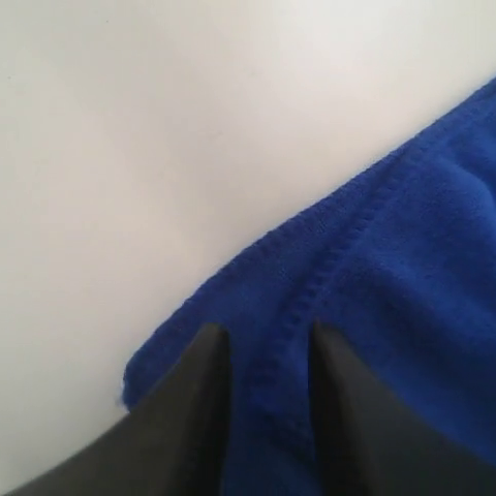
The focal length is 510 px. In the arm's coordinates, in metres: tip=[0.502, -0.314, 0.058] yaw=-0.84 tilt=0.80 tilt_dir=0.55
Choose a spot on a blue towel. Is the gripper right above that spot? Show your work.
Blue towel: at (447, 258)
Spot straight below the gripper: (254, 372)
Error right in the picture ≈ 0.059 m
Error up in the picture ≈ 0.036 m
Picture right, in the arm's axes = (cos(yaw), sin(yaw)) = (cos(-0.84), sin(-0.84)) = (0.667, -0.745)
Picture up, in the arm's axes = (-sin(yaw), cos(yaw)) = (0.745, 0.667)
Move = error right × picture right + error up × picture up = 0.059 × (0.667, -0.745) + 0.036 × (0.745, 0.667) = (0.066, -0.020) m
New position = tip + move = (0.502, -0.314) + (0.066, -0.020) = (0.568, -0.334) m
Length of the move = √(0.066² + (-0.020)²) = 0.069 m
Lined up (within 0.02 m)? 0.069 ≥ 0.02, so no
